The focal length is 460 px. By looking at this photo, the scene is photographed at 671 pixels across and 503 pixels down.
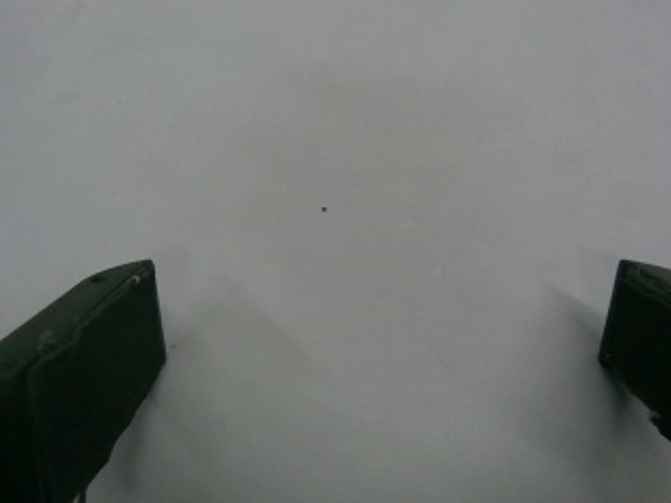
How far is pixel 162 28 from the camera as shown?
14.1 centimetres

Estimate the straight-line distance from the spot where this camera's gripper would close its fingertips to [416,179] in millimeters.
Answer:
27

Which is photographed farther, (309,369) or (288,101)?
(288,101)

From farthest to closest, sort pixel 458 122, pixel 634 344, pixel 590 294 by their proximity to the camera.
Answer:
1. pixel 458 122
2. pixel 590 294
3. pixel 634 344

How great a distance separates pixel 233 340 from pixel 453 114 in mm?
83

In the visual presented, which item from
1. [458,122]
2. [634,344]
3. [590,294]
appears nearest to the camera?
[634,344]

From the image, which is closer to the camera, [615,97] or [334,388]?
[334,388]

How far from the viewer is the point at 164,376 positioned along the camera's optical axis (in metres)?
0.095

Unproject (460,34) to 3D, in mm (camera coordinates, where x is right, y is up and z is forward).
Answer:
(38, 66, 137)

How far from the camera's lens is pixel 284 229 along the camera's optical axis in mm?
110

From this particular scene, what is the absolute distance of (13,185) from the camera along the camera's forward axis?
11.7 cm

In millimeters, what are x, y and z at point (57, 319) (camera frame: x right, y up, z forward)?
(-39, -10, 65)

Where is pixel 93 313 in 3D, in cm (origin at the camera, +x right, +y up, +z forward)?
(-3.5, -0.9, 6.7)

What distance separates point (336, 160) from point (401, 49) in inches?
1.76

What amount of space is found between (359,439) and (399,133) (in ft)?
0.252

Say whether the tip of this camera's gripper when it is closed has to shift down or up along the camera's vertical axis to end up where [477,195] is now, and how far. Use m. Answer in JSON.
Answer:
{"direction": "up", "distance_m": 0.020}

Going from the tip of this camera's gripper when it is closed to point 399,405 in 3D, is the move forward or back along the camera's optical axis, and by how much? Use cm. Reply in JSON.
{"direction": "back", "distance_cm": 2.0}

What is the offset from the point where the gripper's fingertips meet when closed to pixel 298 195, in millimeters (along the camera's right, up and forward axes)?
(-19, 20, 1)

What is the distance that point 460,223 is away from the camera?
110 millimetres

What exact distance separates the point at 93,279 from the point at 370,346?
0.179ft

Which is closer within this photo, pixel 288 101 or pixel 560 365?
pixel 560 365

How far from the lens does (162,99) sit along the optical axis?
0.128m

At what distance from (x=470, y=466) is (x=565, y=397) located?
0.080 feet

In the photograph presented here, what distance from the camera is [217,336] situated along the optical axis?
9.9 centimetres

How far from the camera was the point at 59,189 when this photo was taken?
116 mm

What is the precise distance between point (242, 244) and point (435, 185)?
5.0 centimetres

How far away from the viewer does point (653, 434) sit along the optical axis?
89 millimetres
